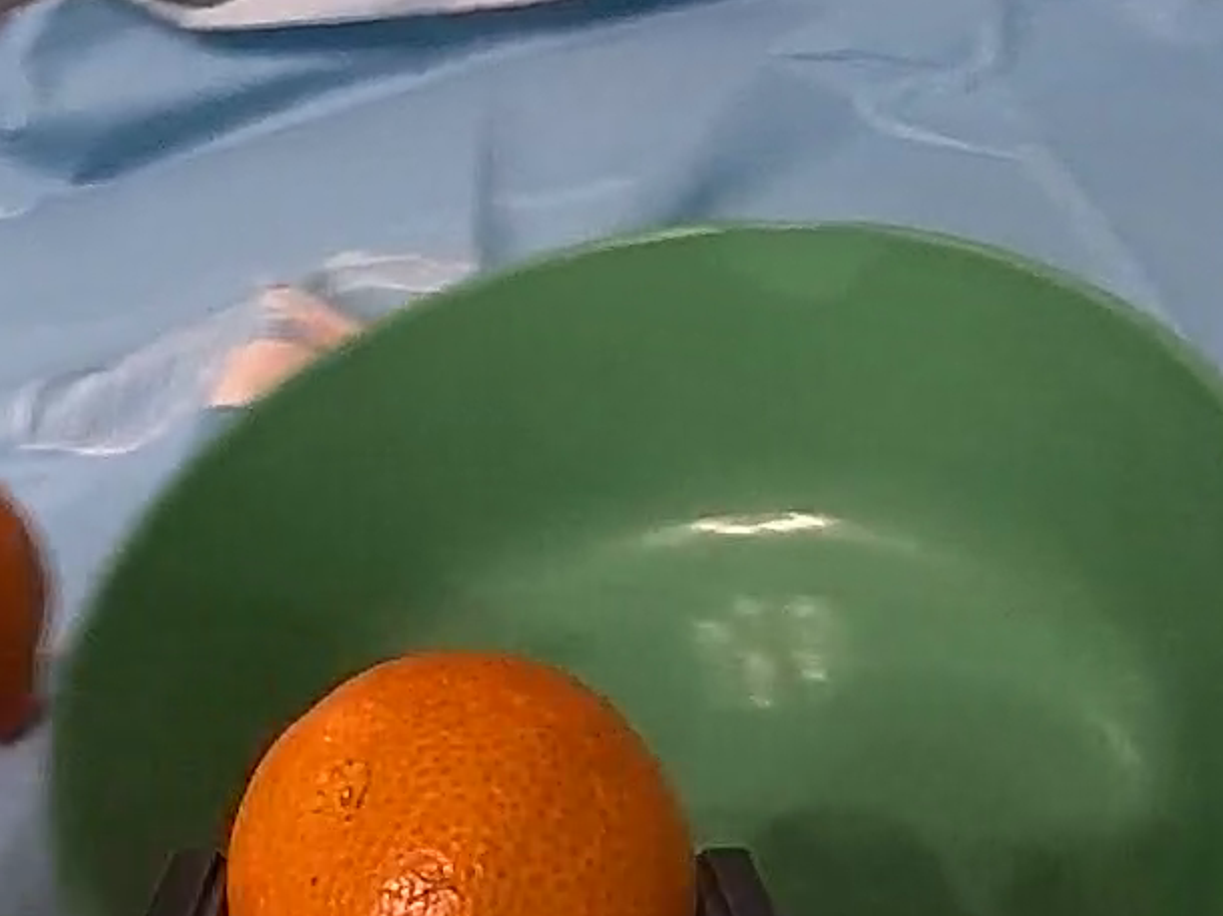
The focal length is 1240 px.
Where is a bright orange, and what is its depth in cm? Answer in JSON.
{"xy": [464, 846], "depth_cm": 9.6}
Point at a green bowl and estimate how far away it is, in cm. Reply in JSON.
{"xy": [953, 592], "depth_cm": 24.8}
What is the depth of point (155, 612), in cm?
22.7
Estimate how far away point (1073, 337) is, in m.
0.21
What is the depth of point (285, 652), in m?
0.26
